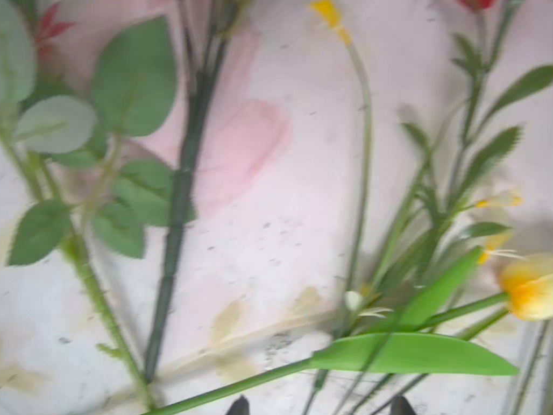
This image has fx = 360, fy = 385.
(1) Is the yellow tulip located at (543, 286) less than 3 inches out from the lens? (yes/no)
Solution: no
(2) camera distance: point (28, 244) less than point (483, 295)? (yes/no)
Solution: yes
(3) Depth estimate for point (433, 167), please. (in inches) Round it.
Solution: 8 inches
